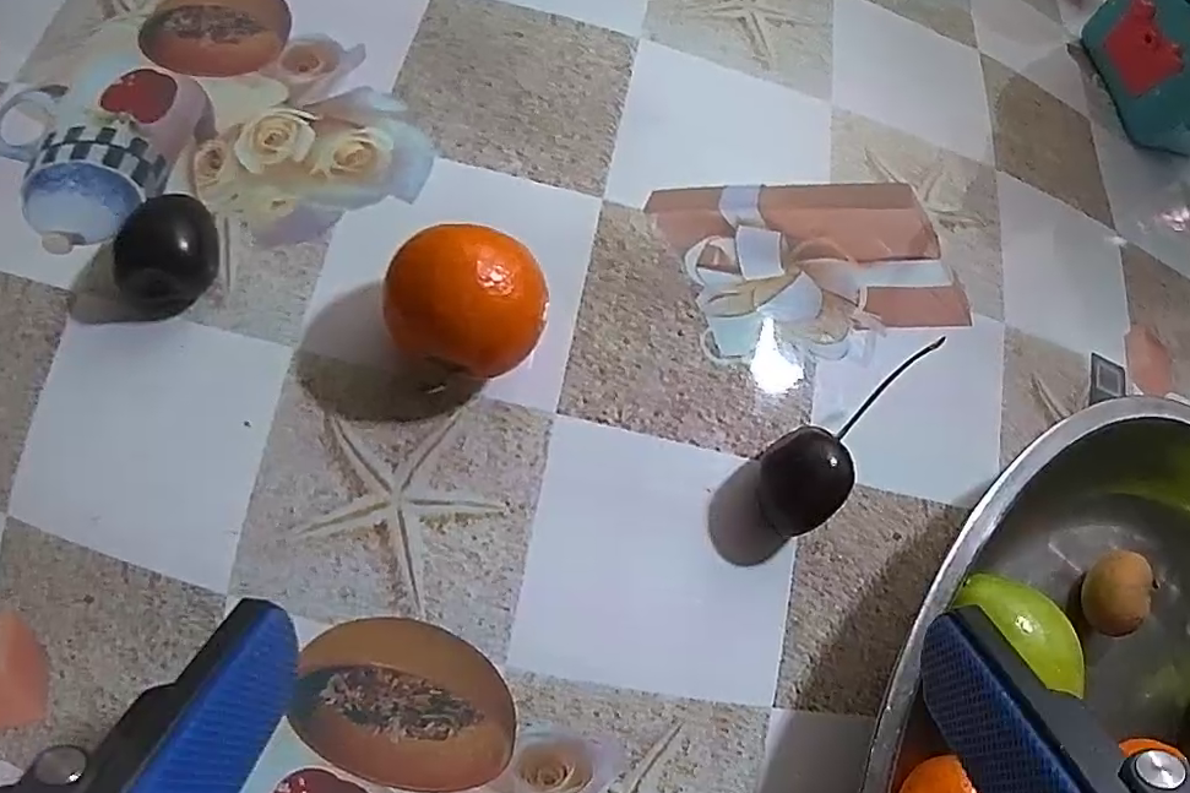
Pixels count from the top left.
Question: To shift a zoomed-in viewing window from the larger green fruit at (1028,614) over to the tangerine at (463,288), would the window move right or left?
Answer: Left

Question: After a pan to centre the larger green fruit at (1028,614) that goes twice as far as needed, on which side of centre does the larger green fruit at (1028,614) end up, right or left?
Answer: Left

